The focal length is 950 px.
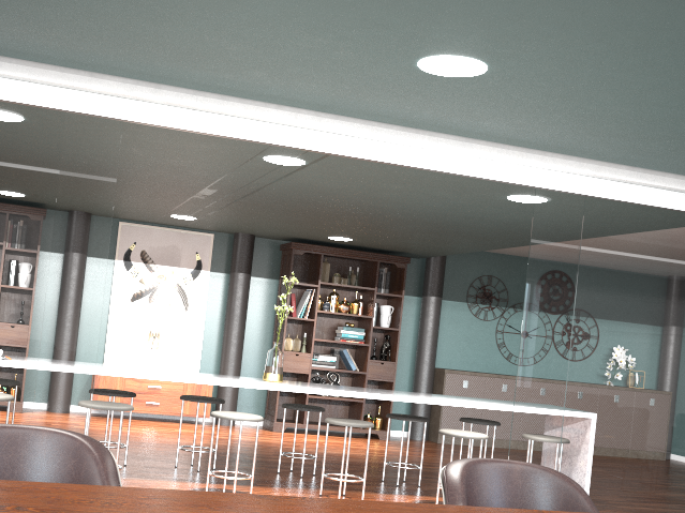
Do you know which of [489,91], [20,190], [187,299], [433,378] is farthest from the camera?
[433,378]

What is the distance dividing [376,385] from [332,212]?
346cm

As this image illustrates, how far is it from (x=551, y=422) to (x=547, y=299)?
2.01 feet

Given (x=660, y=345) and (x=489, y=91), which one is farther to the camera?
(x=660, y=345)

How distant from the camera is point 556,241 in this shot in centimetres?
479

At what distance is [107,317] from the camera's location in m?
9.74

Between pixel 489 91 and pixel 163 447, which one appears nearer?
pixel 489 91

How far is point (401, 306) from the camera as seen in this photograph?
10.2 metres

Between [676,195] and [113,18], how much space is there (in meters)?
3.08

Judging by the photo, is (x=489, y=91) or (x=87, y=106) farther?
(x=87, y=106)

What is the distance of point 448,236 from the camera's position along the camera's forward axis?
8.44 meters

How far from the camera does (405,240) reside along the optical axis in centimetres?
912

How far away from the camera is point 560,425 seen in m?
4.75

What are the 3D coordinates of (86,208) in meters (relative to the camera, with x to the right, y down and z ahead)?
(-1.10, -0.21, 4.07)

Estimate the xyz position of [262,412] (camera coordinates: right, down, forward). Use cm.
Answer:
(-87, 170, 1021)

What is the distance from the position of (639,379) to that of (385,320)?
555 cm

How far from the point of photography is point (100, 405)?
534cm

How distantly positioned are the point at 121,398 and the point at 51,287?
563 cm

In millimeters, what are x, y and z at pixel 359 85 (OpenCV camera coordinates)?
(66, -671, 3787)

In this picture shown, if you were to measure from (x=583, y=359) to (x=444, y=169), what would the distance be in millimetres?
1198

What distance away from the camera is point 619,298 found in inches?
192

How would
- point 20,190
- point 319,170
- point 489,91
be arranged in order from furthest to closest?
1. point 319,170
2. point 20,190
3. point 489,91

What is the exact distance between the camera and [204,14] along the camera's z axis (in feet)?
10.2
